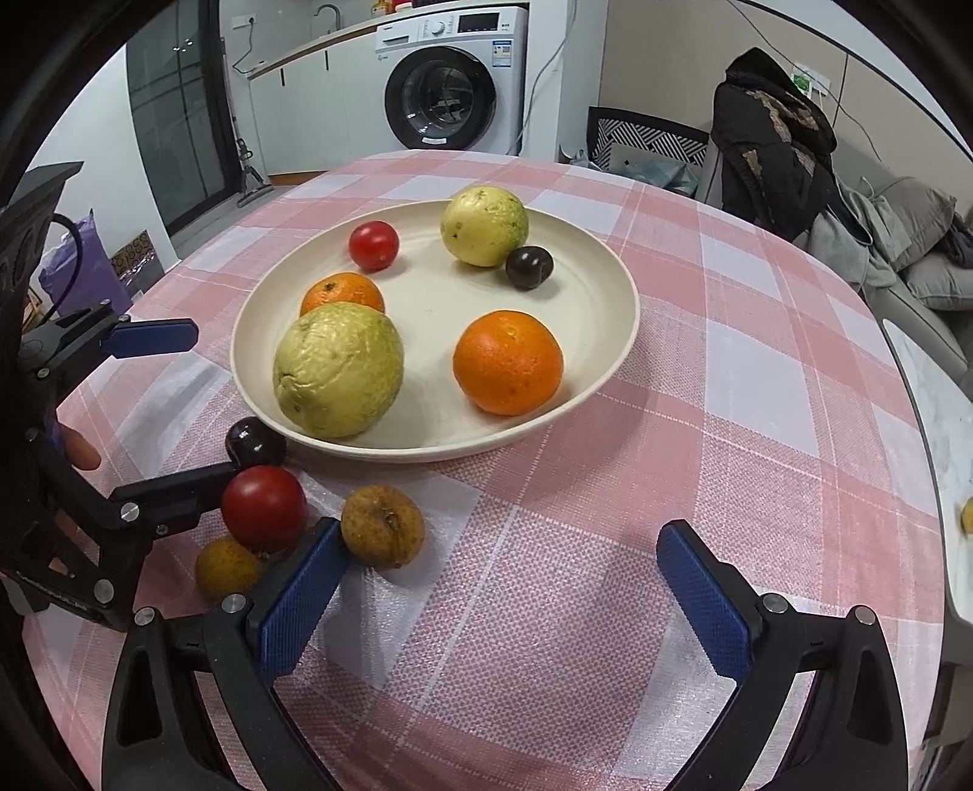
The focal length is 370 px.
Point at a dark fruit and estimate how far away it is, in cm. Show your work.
Pixel: (528, 264)
Edge pixels: (505, 268), (553, 268)
Apparent size = 553 - 505 = 48 px
True size ≈ 2.5 cm
Depth = focal length * true size / apparent size = 370 * 2.5 / 48 = 19.3 cm
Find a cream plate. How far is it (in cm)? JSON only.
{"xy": [433, 295], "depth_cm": 19.0}
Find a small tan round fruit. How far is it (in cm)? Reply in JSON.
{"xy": [383, 528], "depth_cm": 9.7}
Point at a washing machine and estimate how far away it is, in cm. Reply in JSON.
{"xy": [444, 114], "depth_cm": 113.6}
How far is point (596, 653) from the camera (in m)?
0.10
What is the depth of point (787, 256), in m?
0.28
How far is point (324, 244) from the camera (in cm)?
19.5
